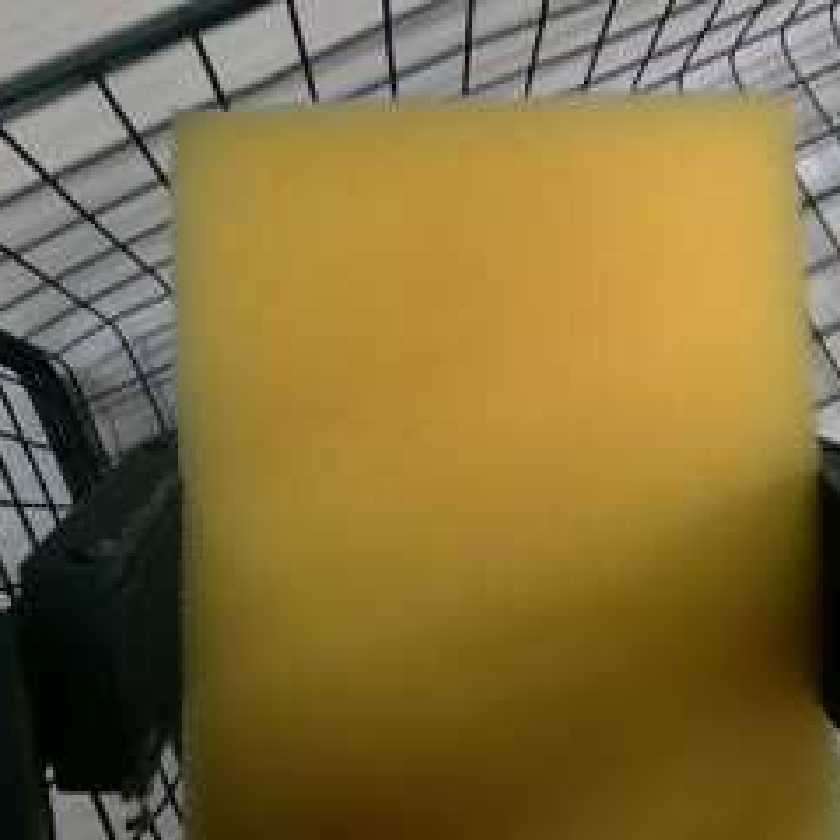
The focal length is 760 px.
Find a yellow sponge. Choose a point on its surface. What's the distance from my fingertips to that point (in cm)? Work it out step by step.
Where the fingertips would meet: at (481, 470), depth ≈ 11.4 cm
Yellow sponge: at (495, 411), depth ≈ 7.1 cm
Forward = object depth − fingertip depth = 7.1 − 11.4 = -4.3 cm
Right of the fingertips ≈ -0.2 cm
Down from the fingertips ≈ -0.8 cm
Distance = √(forward² + right² + down²) = √((-4.3)² + (-0.2)² + (-0.8)²) = 4.4 cm
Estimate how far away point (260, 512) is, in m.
0.071
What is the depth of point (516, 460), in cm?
7.1
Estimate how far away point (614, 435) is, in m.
0.071
